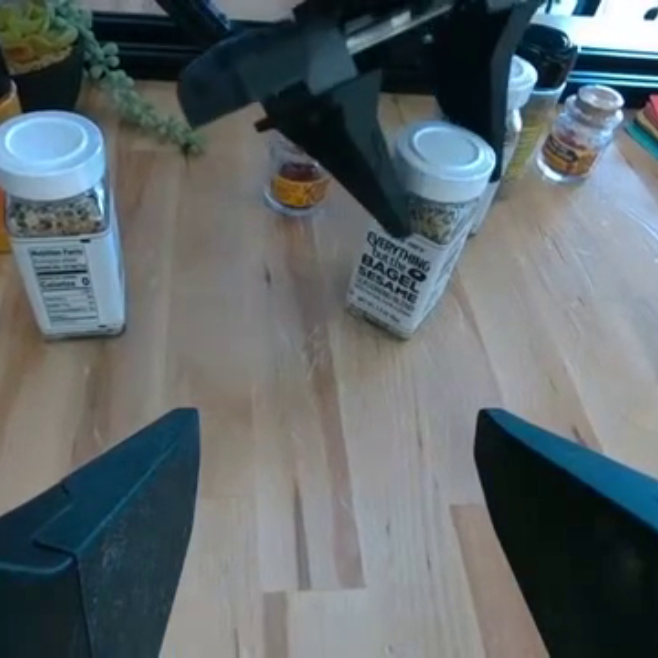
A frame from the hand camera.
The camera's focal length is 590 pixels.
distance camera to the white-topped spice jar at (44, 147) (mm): 234
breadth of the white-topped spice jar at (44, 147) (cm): 4.3
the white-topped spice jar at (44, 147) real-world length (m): 0.106
